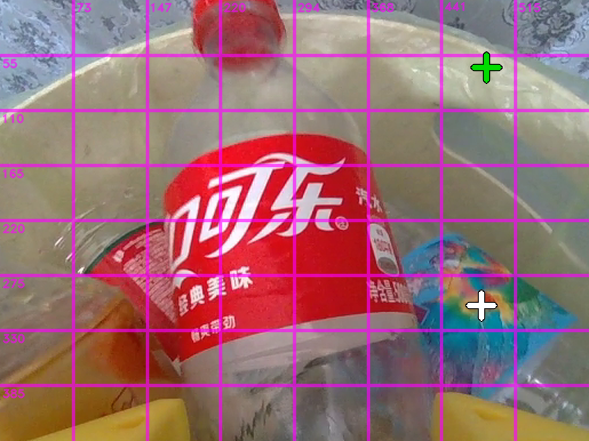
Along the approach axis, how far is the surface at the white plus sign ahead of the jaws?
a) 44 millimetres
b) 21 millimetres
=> a
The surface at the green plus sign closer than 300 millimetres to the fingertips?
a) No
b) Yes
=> b
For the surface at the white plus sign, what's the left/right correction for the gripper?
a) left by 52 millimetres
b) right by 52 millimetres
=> b
